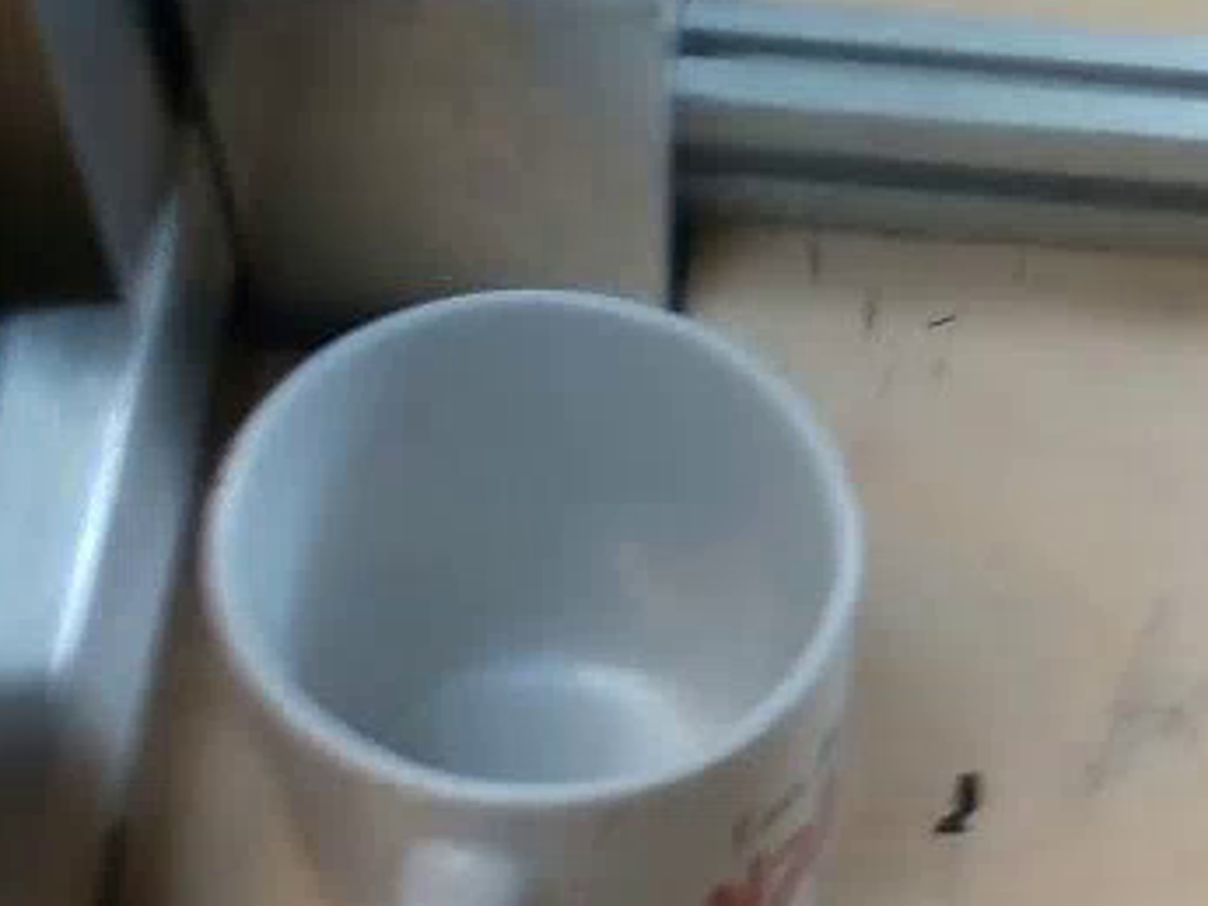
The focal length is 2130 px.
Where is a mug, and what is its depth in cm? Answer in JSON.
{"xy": [533, 543], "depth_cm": 32.5}
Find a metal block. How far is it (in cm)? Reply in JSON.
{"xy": [432, 71], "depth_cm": 35.0}
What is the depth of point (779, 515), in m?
0.290
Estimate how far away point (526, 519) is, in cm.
32.0
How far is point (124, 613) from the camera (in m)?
0.327
